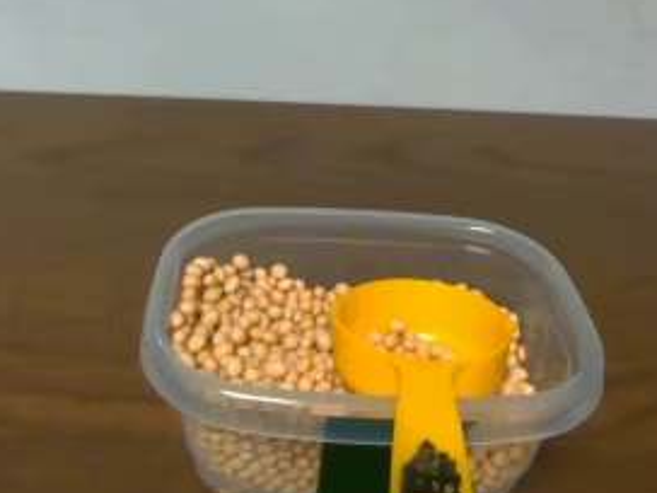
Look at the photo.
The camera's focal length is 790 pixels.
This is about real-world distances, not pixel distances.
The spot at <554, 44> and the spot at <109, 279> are 397 millimetres apart.
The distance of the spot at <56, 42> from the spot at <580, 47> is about 404 millimetres.
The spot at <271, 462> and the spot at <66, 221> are 240 millimetres apart.
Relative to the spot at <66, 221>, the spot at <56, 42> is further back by 128 millimetres.
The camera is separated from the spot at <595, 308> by 425 millimetres.
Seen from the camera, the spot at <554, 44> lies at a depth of 614 millimetres.
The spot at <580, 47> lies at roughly 618 millimetres from the camera.
